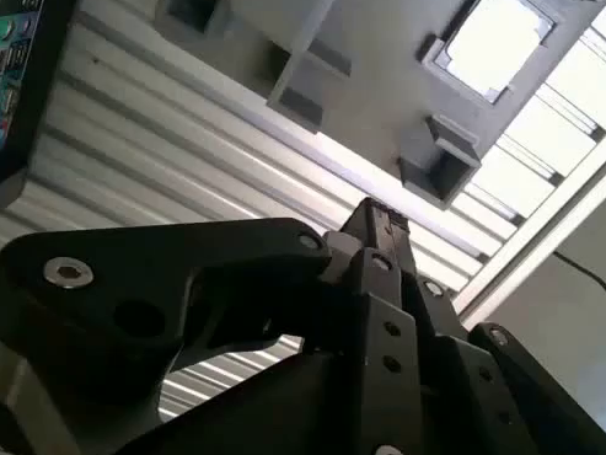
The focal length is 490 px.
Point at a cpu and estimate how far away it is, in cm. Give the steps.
Position in the image: (495, 38)
Edges: (465, 19), (522, 63)
Apparent size = √((522 - 465)² + (63 - 19)²) = 72 px
Actual size ≈ 4.2 cm
Depth = focal length · actual size / apparent size = 490 · 4.2 / 72 = 28.6 cm
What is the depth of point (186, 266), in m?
0.083
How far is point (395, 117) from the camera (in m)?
0.312
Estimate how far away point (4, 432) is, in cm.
7.4
